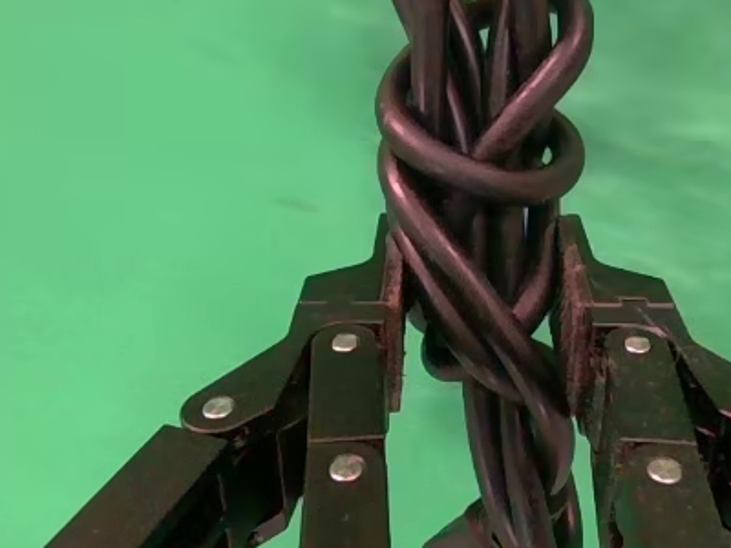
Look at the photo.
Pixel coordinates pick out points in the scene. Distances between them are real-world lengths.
How far does point (x=50, y=344) sit from point (x=490, y=419)? A rough figure will do. Close to 18 centimeters.
what depth is point (x=695, y=50) at
A rough figure will do. Looks like 21 centimeters.
Distance of point (x=119, y=137) from the lens? A rough figure will do. Maybe 25 centimeters.
